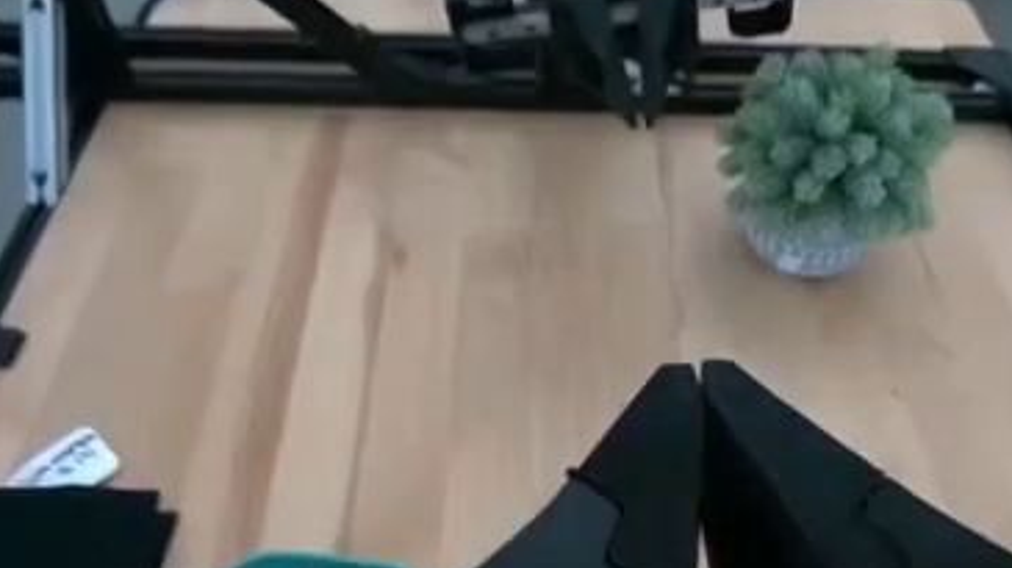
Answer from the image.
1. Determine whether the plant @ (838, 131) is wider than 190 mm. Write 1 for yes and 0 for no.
0
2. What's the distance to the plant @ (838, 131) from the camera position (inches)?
About 20.2 in from the camera.
